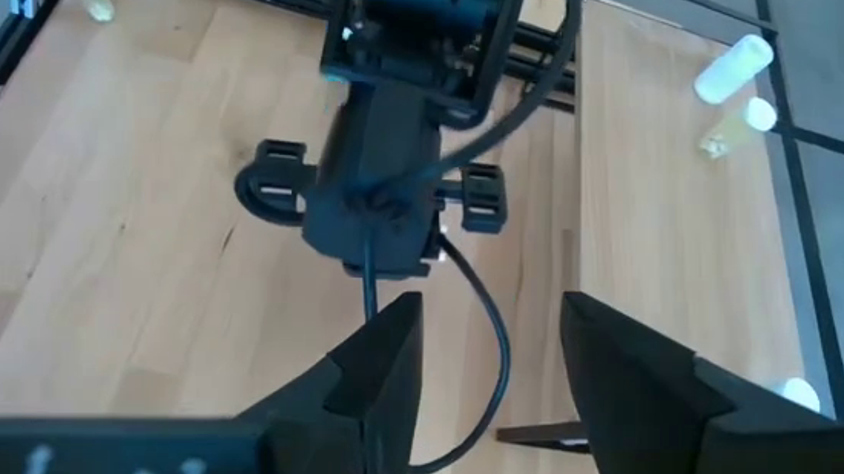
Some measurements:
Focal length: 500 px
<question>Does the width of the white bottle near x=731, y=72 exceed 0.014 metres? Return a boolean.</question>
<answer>true</answer>
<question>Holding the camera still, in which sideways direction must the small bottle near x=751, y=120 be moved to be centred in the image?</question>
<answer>left</answer>
